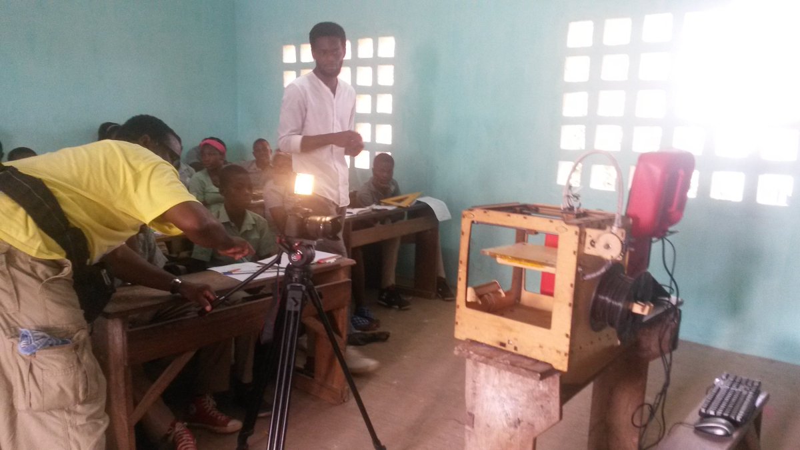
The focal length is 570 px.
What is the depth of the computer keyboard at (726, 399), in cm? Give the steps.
Edges: (706, 395), (755, 407)
True size: about 16.3 cm
Size in pixels = sqrt((755 - 706)^2 + (407 - 395)^2) = 50 px
Depth = focal length * true size / size in pixels = 570 * 16.3 / 50 = 185.8 cm
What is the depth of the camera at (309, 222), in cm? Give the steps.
Edges: (286, 222), (342, 230)
True size: about 16.3 cm
Size in pixels = sqrt((342 - 286)^2 + (230 - 222)^2) = 57 px
Depth = focal length * true size / size in pixels = 570 * 16.3 / 57 = 163.0 cm
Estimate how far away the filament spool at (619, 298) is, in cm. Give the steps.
Edges: (648, 272), (618, 339)
True size: about 17.6 cm
Size in pixels = sqrt((648 - 618)^2 + (339 - 272)^2) = 73 px
Depth = focal length * true size / size in pixels = 570 * 17.6 / 73 = 137.4 cm
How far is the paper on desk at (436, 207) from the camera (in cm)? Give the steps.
Edges: (423, 196), (449, 220)
True size: about 24.6 cm
Size in pixels = sqrt((449 - 423)^2 + (220 - 196)^2) = 35 px
Depth = focal length * true size / size in pixels = 570 * 24.6 / 35 = 400.6 cm
